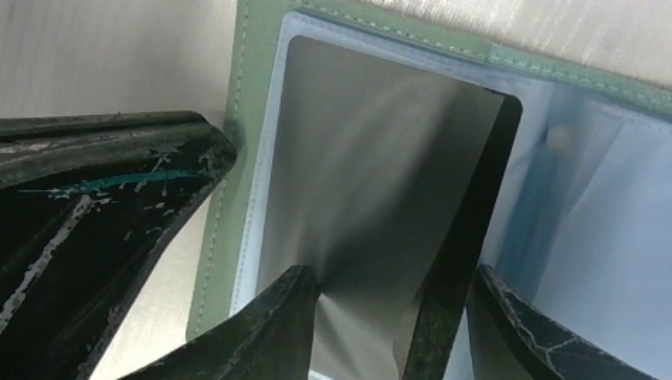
**Question:** Camera-to-grey credit card at pixel (377, 163) range? (in millimeters)
**Answer:** 146

**Question:** Can you tell how far the surface at (570, 64) is from the camera? (in millimeters)
**Answer:** 130

**Question:** How far is the surface at (508, 263) from me, looking through this camera? (in millimeters)
**Answer:** 144

**Question:** Looking at this photo, is the surface at (183, 288) farther from the camera than the surface at (598, 304)? (yes/no)
**Answer:** Yes.

**Question:** What distance is there between the surface at (598, 304) and the grey credit card at pixel (377, 163)? (in millimeters)
**Answer:** 63

**Question:** How much distance separates the camera from the surface at (145, 189)? (in millimeters)
**Answer:** 138

